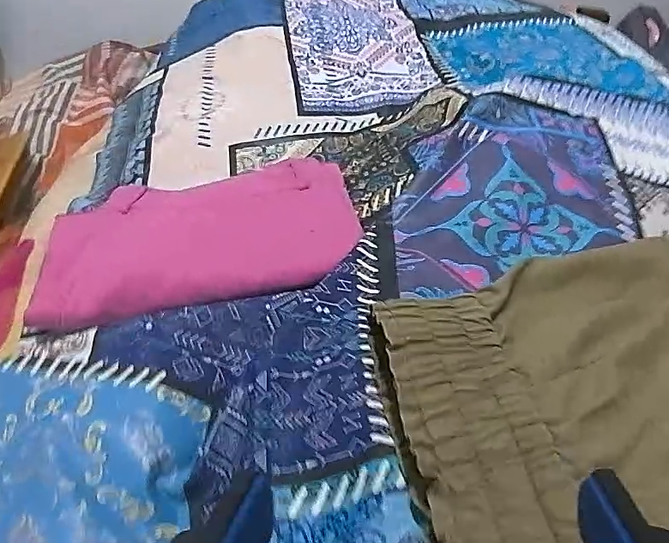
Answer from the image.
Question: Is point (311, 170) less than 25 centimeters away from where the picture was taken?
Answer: no

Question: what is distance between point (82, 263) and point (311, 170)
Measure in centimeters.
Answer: around 20.5 centimeters

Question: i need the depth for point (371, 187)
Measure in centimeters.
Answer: around 43.4 centimeters

